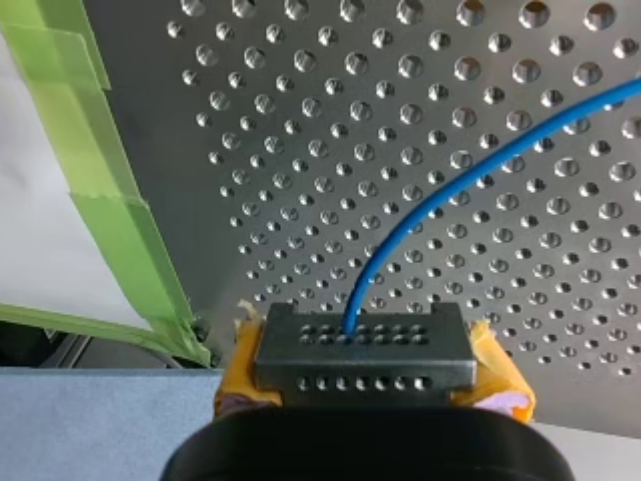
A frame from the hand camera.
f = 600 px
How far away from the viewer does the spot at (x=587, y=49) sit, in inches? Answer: 8 inches.
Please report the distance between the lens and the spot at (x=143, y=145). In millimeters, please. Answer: 289 millimeters.
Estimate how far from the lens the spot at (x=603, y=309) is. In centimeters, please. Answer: 28 centimeters.
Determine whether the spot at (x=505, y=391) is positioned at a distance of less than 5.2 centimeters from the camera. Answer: No.
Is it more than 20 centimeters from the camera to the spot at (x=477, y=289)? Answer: Yes.
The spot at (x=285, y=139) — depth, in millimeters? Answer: 262 millimeters.
